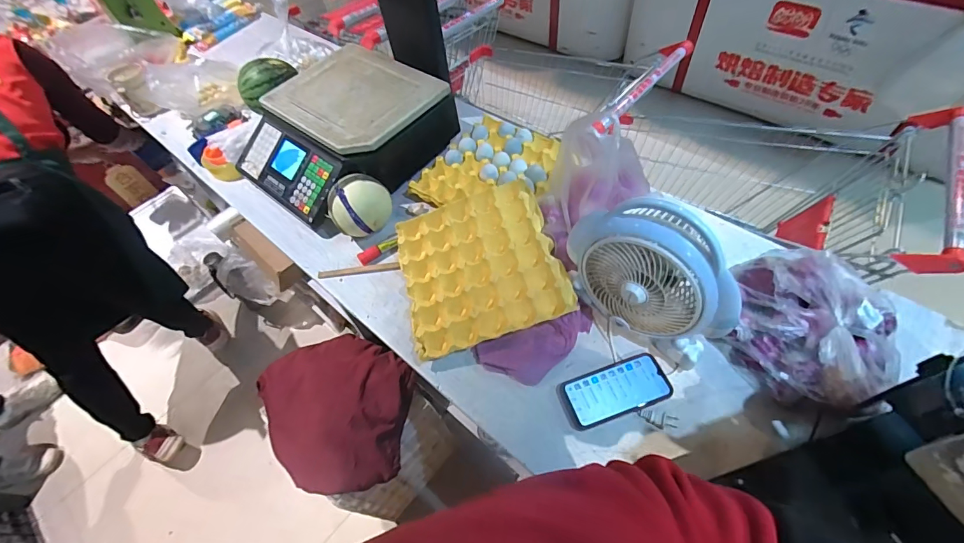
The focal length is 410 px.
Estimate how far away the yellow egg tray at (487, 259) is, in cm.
78.8
